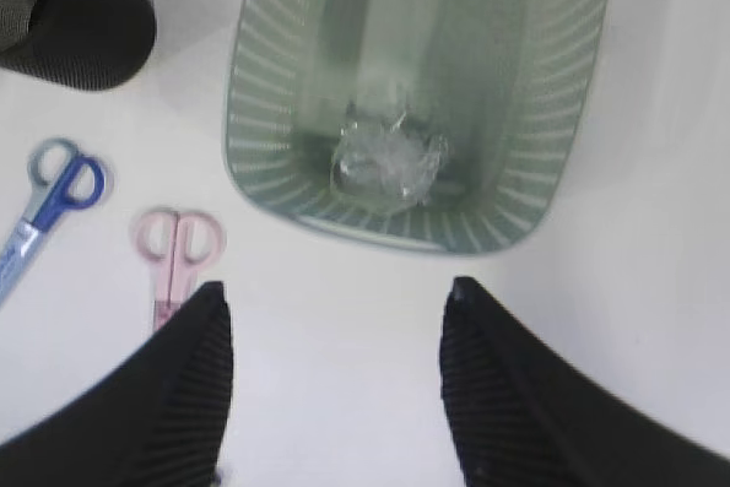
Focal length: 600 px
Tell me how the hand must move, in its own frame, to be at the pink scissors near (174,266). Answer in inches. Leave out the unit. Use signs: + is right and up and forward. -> [-3.6, -5.2, 8.3]
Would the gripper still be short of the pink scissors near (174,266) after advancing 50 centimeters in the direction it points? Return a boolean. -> false
